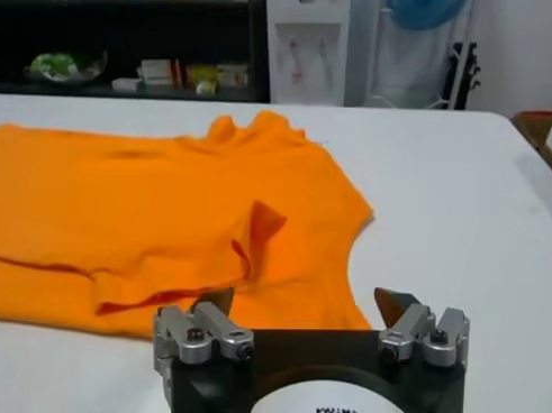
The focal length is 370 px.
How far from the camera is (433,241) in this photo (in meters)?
0.33

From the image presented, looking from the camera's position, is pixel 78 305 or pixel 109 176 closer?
pixel 78 305

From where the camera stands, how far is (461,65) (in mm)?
1373

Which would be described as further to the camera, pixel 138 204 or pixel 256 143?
pixel 256 143

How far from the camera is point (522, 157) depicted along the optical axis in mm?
446

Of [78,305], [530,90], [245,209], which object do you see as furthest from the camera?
[530,90]

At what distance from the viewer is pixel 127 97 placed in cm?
170.1

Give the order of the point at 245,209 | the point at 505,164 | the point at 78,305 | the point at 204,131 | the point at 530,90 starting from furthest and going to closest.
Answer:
the point at 530,90 → the point at 204,131 → the point at 505,164 → the point at 245,209 → the point at 78,305

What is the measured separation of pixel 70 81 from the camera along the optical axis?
1714 mm

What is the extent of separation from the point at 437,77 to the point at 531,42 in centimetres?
39.7

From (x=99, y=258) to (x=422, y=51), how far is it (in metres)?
1.74

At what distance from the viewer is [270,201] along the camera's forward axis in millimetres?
387

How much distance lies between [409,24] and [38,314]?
1400 millimetres

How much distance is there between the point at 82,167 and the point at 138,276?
22.5cm

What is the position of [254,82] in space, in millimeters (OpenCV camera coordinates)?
(-96, -557, 1658)

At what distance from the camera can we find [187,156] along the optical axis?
47.6 cm

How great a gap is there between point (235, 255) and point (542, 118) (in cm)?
191.9

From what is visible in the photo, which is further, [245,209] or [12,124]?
[12,124]

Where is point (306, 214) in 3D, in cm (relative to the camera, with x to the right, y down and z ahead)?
(3.0, 0.8, 36.5)

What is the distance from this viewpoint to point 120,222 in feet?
1.21

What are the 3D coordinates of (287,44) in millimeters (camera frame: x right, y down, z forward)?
(43, -612, 1386)

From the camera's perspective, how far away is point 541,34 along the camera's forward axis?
1538mm

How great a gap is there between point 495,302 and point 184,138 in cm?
40.3
